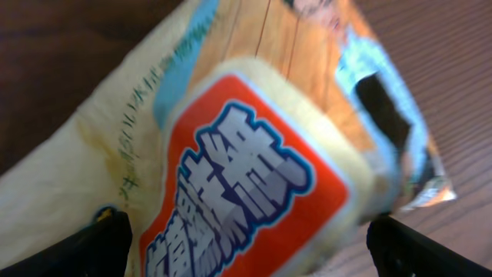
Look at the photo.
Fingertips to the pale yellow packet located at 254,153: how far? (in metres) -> 0.044
